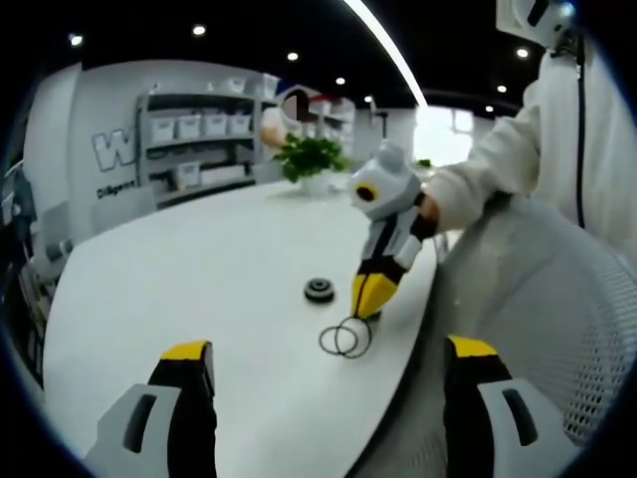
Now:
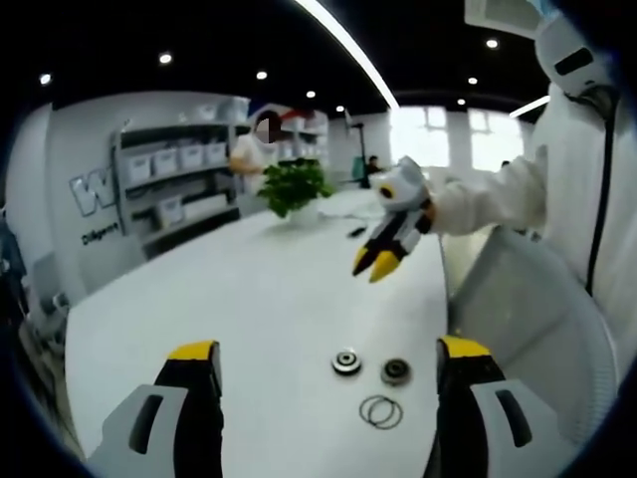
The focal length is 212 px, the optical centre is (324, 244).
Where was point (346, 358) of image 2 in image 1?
[319, 284]
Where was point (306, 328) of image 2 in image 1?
[291, 263]
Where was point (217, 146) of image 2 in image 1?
[242, 118]
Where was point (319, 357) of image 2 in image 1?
[297, 285]
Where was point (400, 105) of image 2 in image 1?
[428, 103]
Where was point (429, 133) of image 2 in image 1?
[454, 136]
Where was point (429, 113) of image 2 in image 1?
[456, 115]
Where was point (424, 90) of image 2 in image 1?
[453, 92]
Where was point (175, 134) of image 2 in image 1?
[201, 103]
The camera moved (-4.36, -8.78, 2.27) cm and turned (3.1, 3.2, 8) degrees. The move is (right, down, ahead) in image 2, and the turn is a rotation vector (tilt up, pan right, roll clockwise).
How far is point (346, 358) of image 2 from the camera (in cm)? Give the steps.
In image 1: (319, 284)
Lens distortion: too large to triangulate
Depth ≈ 27.8 cm
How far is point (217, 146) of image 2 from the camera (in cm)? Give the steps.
In image 1: (242, 118)
Lens distortion: too large to triangulate
Depth ≈ 202.6 cm
